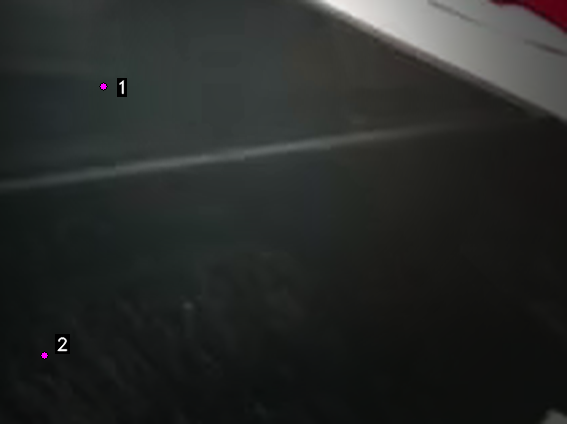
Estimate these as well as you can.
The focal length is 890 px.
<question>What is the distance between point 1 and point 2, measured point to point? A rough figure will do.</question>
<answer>My estimate is 32cm.</answer>
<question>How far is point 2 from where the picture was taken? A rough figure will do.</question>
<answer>It's roughly 36cm from the lens.</answer>
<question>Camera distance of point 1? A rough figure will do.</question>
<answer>Estimated at 65cm.</answer>
